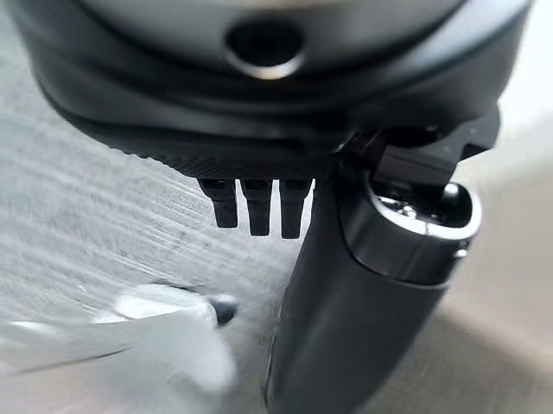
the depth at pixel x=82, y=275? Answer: Pixel x=82, y=275 sits about 55.0 cm away.
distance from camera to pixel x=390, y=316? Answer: Close to 6.5 cm.
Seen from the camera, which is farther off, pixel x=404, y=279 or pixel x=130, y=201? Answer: Pixel x=130, y=201 sits farther back.
